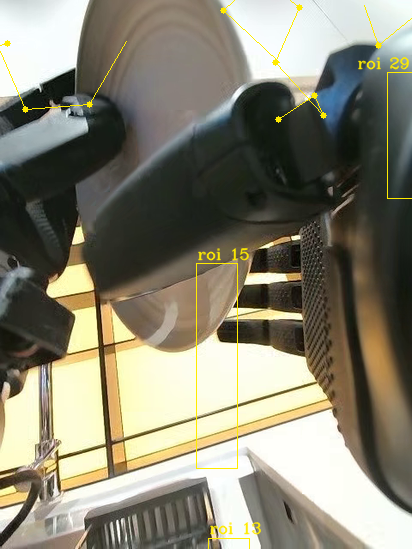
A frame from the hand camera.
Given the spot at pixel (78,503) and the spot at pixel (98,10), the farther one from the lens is the spot at pixel (78,503).
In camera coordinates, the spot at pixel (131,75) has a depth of 15.3 cm.
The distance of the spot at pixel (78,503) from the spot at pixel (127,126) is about 62.8 cm.
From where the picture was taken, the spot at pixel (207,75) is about 11.9 cm away.
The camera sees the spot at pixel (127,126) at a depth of 17.0 cm.
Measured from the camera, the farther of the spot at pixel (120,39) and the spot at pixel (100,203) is the spot at pixel (100,203).
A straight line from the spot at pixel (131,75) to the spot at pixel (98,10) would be 3.3 cm long.
